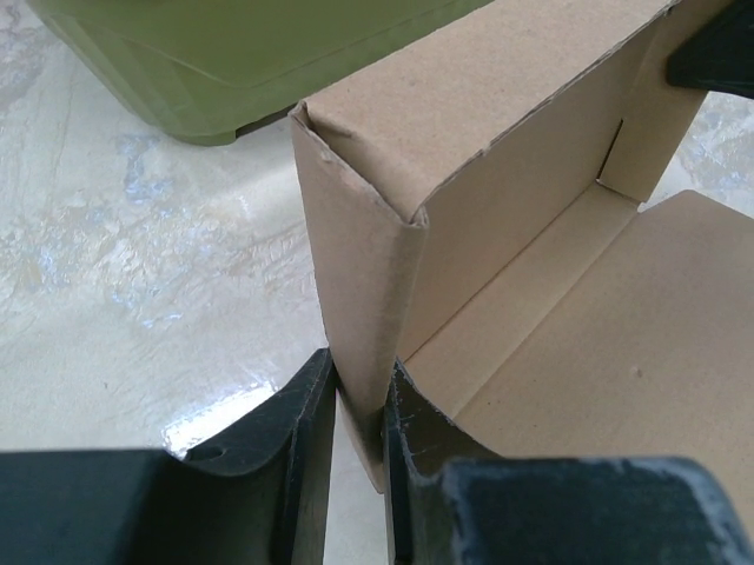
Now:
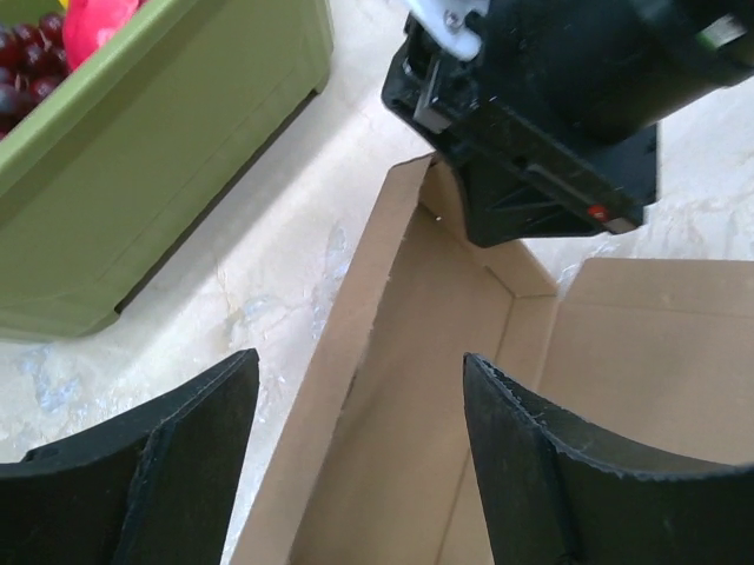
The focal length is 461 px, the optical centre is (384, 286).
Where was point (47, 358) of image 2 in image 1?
[149, 149]
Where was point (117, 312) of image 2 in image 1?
[236, 135]
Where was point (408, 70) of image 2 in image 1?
moved
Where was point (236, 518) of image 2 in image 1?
[280, 374]
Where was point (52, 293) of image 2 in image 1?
[215, 75]
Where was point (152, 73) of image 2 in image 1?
out of view
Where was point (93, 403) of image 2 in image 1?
[179, 210]
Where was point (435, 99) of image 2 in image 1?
moved
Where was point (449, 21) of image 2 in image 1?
out of view
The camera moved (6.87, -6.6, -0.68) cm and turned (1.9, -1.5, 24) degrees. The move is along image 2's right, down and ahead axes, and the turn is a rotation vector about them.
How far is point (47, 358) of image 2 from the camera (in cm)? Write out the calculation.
Same point in image 1: (149, 149)
Lens distortion: small
Corrected for the turn = (149, 149) rotated by (-1.9, 1.5, -24) degrees = (134, 269)
Disparity in y = 269 - 358 = -89 px
Pixels from centre = 269 - 286 = -17 px
Depth = (focal length * move down - pixels from centre * move ahead) / disparity = (461 * (-6.6) - (-17) * (-0.68)) / (-89) = (-3042.6 - 11.56) / (-89) = -3054.16 / (-89) = 34.3 cm
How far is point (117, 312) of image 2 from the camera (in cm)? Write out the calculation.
Same point in image 1: (236, 135)
Lens distortion: small
Corrected for the turn = (236, 135) rotated by (-1.9, 1.5, -24) degrees = (205, 222)
Disparity in y = 222 - 312 = -90 px
Pixels from centre = 222 - 286 = -64 px
Depth = (focal length * move down - pixels from centre * move ahead) / disparity = (461 * (-6.6) - (-64) * (-0.68)) / (-90) = (-3042.6 - 43.52) / (-90) = -3086.12 / (-90) = 34.3 cm
